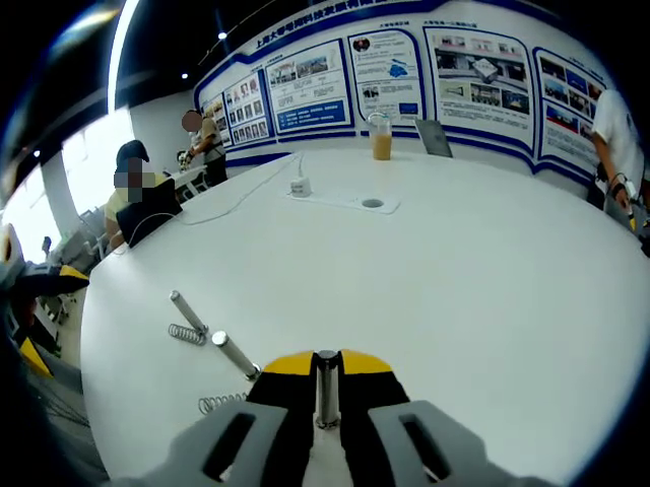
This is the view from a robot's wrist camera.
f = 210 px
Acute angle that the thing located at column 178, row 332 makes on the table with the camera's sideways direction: 8°
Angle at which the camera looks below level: 33°
